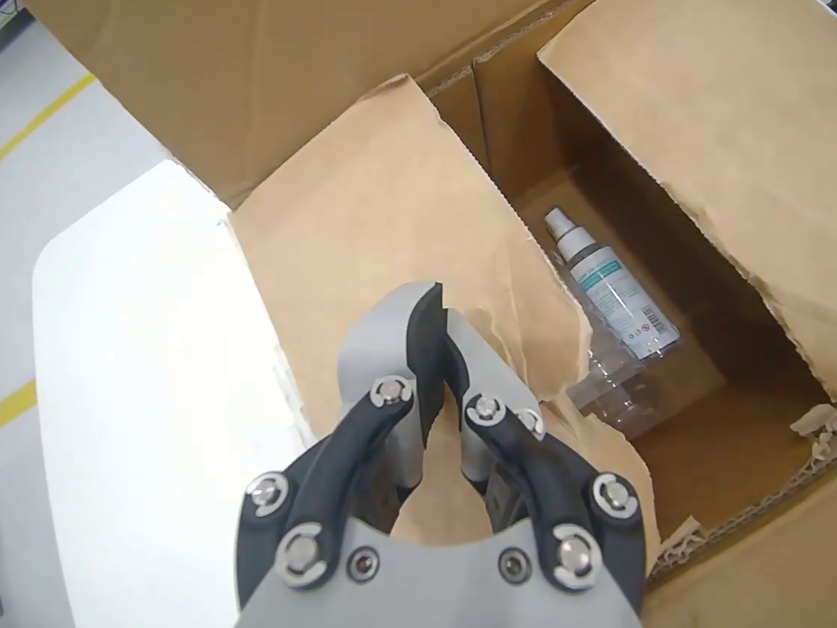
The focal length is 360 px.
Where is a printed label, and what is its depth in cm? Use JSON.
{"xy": [611, 287], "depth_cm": 26.0}
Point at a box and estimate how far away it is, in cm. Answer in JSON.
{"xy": [637, 74], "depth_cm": 15.9}
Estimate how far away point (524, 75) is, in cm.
20.5
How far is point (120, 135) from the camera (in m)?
1.399
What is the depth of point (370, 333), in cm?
9.8
